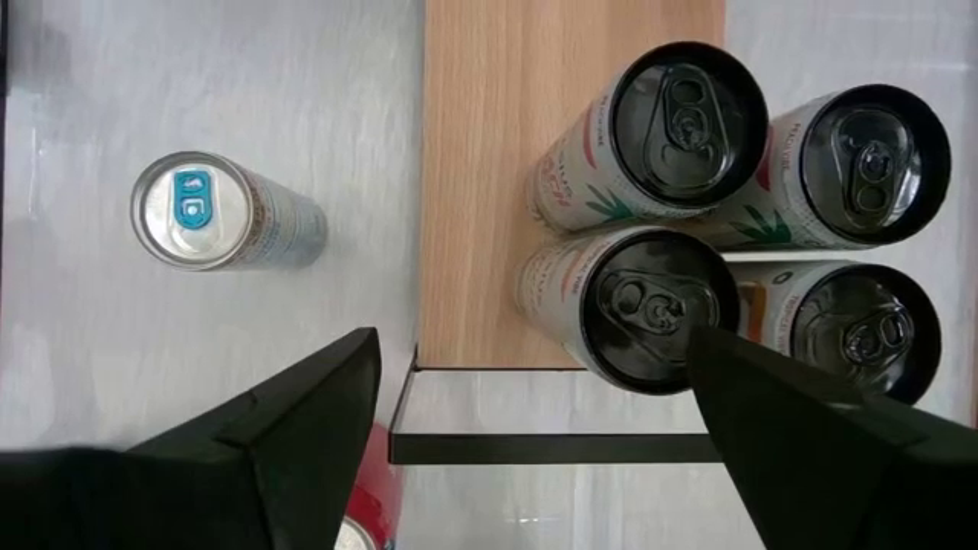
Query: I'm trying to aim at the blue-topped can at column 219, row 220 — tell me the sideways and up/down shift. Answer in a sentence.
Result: To point right at the blue-topped can at column 219, row 220, I need to shift 12.6 centimetres to the left and 0.3 centimetres up.
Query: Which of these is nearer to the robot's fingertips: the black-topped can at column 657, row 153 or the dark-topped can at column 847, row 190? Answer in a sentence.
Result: Looking at the black-topped can at column 657, row 153 and the dark-topped can at column 847, row 190, the one closer to the robot's fingers is the black-topped can.
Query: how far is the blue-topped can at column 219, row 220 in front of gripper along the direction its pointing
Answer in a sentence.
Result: Projected onto the approach axis, the distance from the fingertips to the blue-topped can at column 219, row 220 comes to 11.0 centimetres.
